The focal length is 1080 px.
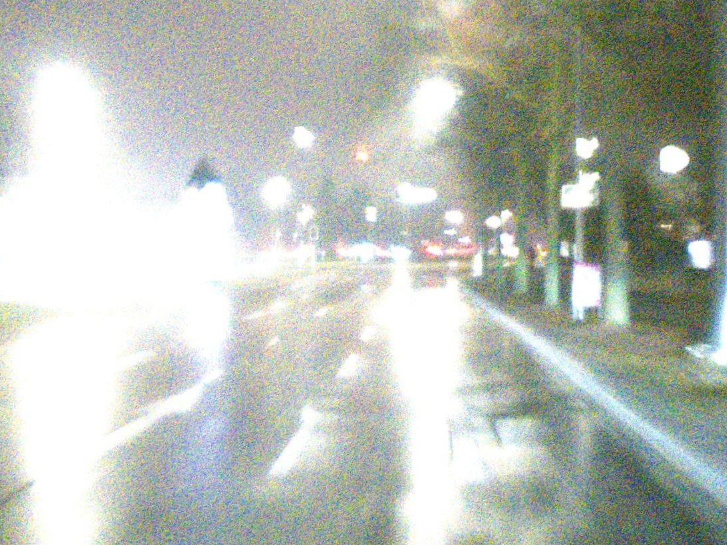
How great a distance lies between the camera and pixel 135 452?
8.72 metres

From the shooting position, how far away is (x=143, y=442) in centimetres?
924

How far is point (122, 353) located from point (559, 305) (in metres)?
14.0

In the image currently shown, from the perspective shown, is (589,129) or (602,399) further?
(589,129)

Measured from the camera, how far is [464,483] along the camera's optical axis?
7.53 meters

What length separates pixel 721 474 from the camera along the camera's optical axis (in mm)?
7181

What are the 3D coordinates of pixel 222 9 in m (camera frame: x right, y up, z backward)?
(-1.64, 2.93, -12.74)

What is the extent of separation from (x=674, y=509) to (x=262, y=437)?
12.8ft

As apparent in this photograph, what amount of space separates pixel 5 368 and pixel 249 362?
3305 millimetres

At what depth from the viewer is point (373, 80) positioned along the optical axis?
118 feet

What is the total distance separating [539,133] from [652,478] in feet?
74.0

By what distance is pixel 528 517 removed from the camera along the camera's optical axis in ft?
21.3

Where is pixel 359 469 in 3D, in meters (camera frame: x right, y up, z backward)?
(-0.03, -1.40, -8.10)

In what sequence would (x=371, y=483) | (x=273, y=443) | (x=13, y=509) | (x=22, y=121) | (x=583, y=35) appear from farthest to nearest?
1. (x=22, y=121)
2. (x=583, y=35)
3. (x=273, y=443)
4. (x=371, y=483)
5. (x=13, y=509)

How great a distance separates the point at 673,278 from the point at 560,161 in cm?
1107

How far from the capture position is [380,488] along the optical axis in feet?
24.0

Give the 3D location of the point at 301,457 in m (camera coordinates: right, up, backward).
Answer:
(-0.47, -1.36, -8.44)

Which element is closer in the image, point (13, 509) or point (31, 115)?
point (13, 509)

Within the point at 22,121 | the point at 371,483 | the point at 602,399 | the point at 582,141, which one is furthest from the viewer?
the point at 22,121

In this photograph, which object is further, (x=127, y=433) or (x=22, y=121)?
(x=22, y=121)

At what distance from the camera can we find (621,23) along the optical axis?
18.3m

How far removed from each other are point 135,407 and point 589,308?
45.9ft

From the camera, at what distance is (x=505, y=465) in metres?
8.09
